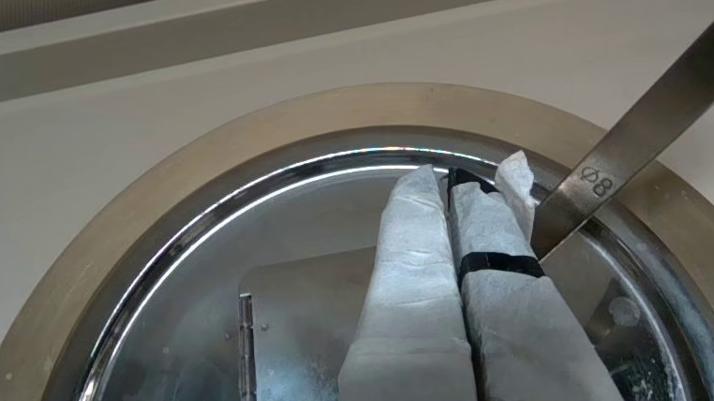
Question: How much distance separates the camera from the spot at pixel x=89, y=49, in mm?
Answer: 288

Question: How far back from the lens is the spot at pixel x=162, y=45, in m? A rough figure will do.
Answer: 0.29

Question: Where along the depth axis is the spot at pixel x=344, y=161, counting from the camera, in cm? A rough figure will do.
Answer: 25

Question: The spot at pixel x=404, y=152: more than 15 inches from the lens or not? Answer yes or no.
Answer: No

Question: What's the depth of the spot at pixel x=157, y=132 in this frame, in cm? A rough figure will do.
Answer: 29

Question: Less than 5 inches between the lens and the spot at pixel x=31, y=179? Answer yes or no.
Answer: No

